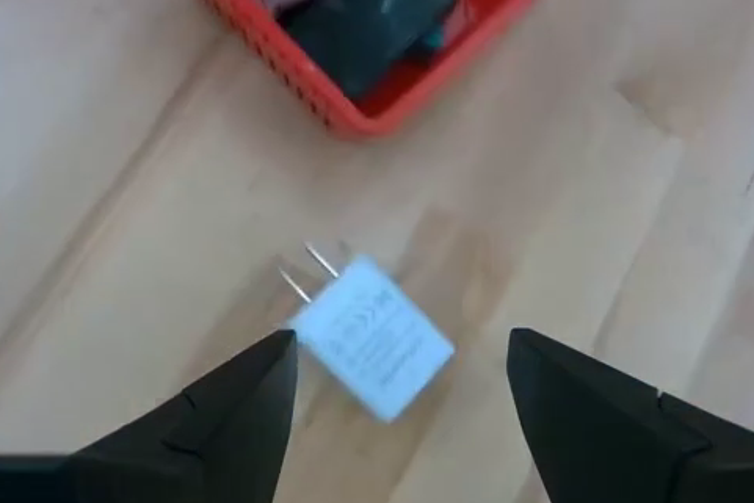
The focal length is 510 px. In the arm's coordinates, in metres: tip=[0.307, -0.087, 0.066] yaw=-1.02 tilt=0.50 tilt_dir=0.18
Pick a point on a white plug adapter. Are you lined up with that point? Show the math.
White plug adapter: pixel (372, 336)
Spot straight below the gripper: (355, 337)
Offset right in the image ≈ 0.006 m
Offset up in the image ≈ 0.001 m
Image right, in the arm's axes = (cos(yaw), sin(yaw)) = (cos(-1.02), sin(-1.02)) = (0.523, -0.852)
Image up, in the arm's axes = (-sin(yaw), cos(yaw)) = (0.852, 0.523)
Move = offset right × image right + offset up × image up = 0.006 × (0.523, -0.852) + 0.001 × (0.852, 0.523) = (0.004, -0.005) m
Goal = tip + move = (0.307, -0.087) + (0.004, -0.005) = (0.311, -0.092) m
Distance to move = √(0.004² + (-0.005)²) = 0.006 m
Lined up (within 0.02 m)? 0.006 < 0.02, so yes
